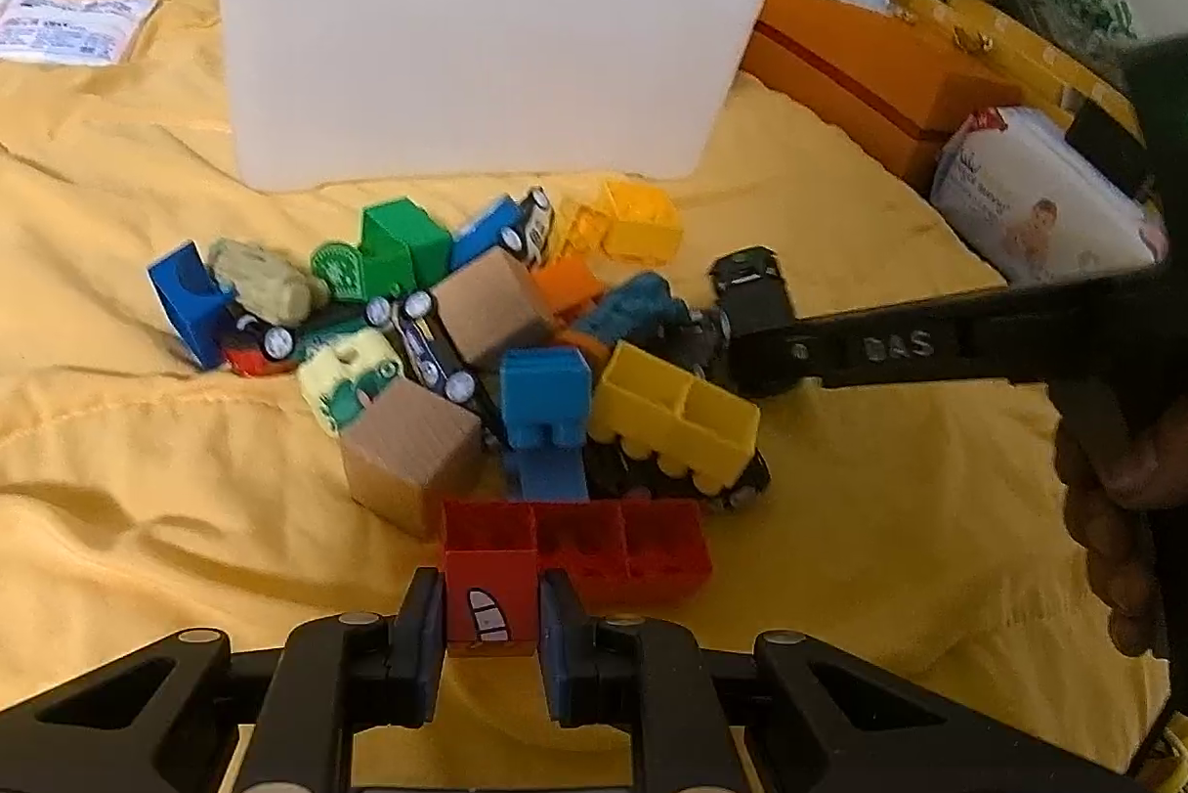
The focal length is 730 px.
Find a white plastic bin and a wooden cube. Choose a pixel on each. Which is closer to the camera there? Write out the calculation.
White plastic bin: pixel (417, 12), depth: about 25.8 cm
Wooden cube: pixel (411, 453), depth: about 19.6 cm
Depths: 19.6 < 25.8
Closer to the camera: wooden cube
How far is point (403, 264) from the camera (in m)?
0.249
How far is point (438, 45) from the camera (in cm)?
27.3
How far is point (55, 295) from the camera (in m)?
0.245
